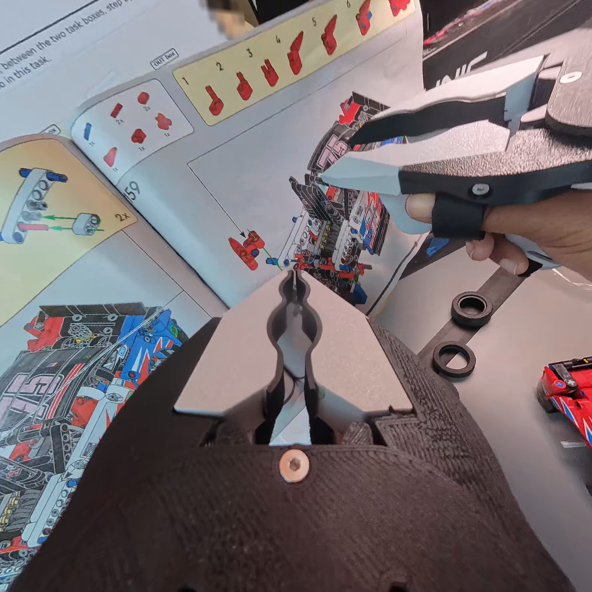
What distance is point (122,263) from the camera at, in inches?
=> 4.7 in.
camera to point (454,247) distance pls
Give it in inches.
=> 15.3 in.
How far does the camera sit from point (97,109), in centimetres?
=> 11.3 cm.
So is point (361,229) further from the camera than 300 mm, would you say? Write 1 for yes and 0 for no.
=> 0
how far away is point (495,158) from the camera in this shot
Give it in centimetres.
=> 9.5 cm.
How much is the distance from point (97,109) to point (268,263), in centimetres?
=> 10.6 cm.
